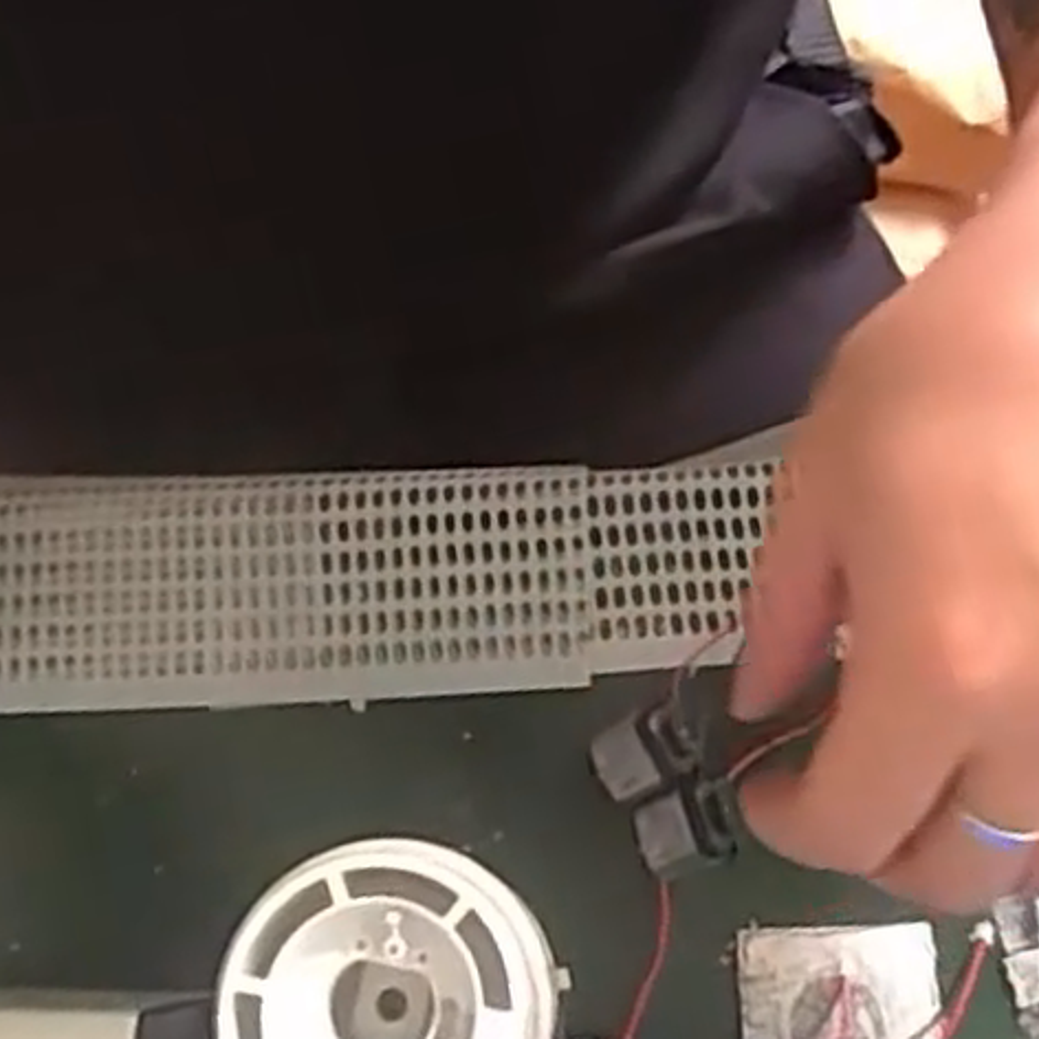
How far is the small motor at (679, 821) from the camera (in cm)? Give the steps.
Edge pixels: (632, 825), (741, 825)
Real size ≈ 2.5 cm
Size in the image = 741 - 632 = 109 px
Focal length ≈ 1450 px
Depth = focal length * real size / size in the image = 1450 * 2.5 / 109 = 33.3 cm
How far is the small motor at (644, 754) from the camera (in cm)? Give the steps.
Edge pixels: (596, 779), (689, 730)
Real size ≈ 2.5 cm
Size in the image = sqrt((689 - 596)^2 + (779 - 730)^2) = 105 px
Depth = focal length * real size / size in the image = 1450 * 2.5 / 105 = 34.5 cm
